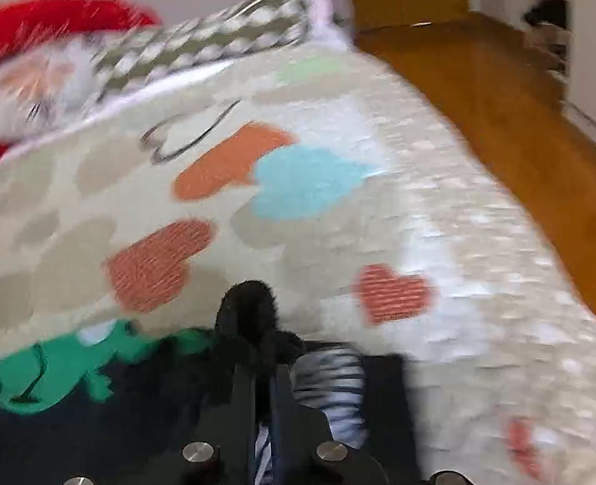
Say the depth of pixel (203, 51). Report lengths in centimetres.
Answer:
Depth: 59.7 cm.
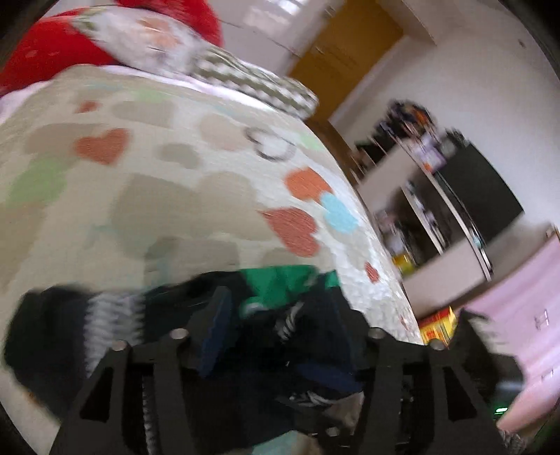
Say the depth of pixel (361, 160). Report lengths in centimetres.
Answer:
Depth: 215.4 cm.
